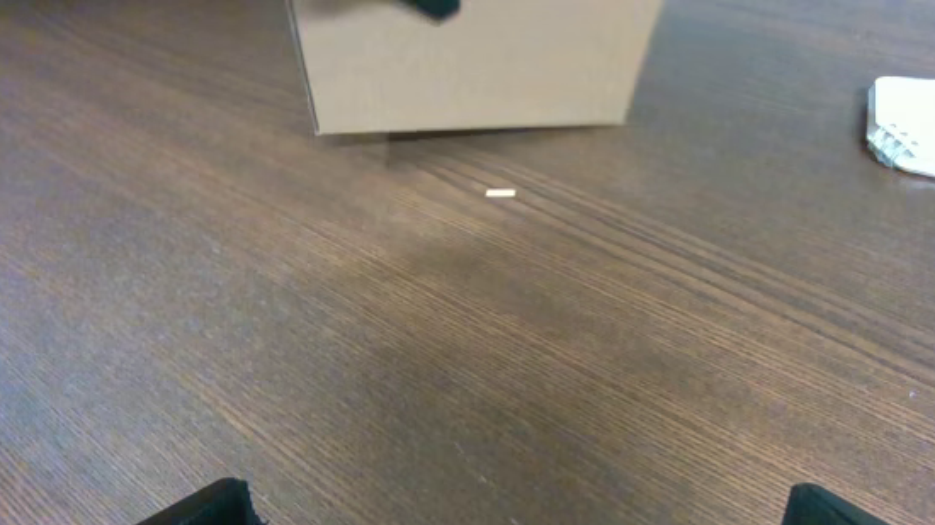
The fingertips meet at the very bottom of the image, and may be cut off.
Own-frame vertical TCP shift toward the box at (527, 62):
Up
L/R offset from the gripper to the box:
0.2 centimeters to the right
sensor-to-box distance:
31.4 centimeters
